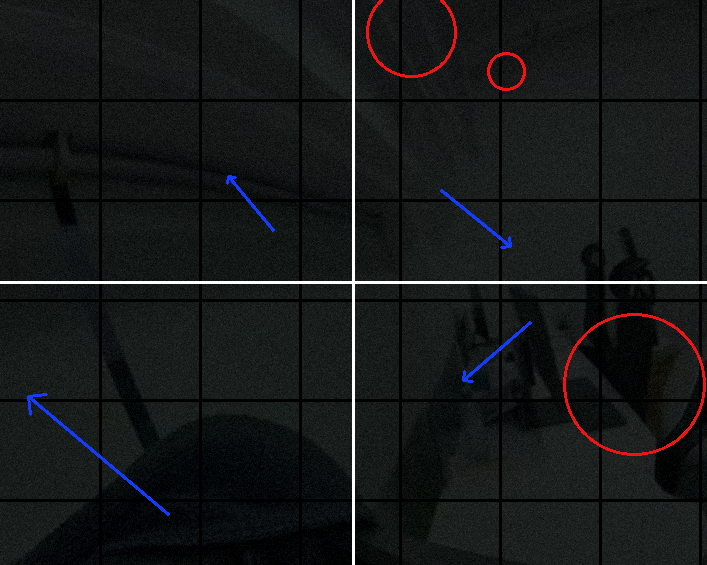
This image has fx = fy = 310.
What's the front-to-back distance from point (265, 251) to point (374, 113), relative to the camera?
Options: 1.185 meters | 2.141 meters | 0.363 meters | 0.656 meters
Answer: 0.656 meters
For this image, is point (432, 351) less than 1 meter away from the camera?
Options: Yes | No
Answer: No
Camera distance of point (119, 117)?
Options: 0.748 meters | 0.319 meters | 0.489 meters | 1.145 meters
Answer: 0.489 meters
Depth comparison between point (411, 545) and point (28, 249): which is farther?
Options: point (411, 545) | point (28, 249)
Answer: point (28, 249)
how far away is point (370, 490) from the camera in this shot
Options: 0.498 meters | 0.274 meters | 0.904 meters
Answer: 0.904 meters
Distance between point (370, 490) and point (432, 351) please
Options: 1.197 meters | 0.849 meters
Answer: 1.197 meters
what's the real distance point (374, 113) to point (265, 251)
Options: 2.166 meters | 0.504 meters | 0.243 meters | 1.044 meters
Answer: 1.044 meters
